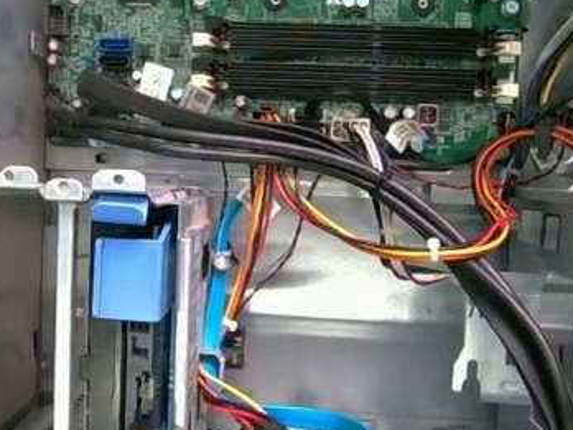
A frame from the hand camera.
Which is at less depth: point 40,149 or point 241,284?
Point 241,284 is in front.

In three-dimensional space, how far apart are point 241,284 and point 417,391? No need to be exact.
Just about 5 inches.

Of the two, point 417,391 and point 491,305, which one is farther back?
Looks like point 417,391.

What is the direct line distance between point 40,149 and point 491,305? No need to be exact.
roughly 9 inches

